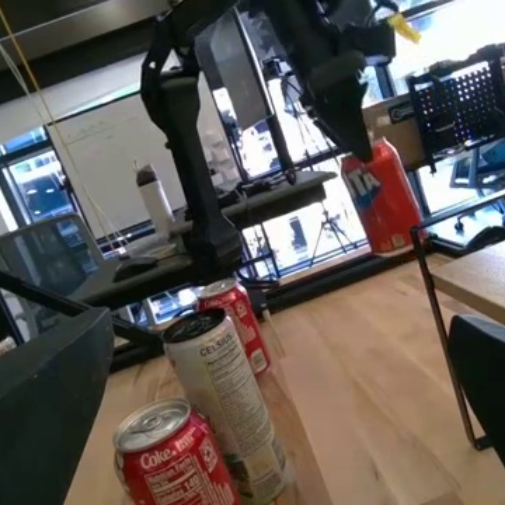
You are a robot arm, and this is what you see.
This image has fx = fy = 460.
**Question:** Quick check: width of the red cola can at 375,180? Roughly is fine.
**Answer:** 6 cm

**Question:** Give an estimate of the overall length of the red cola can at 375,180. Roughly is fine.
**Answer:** 10 cm

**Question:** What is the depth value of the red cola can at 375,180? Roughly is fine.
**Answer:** 49 cm

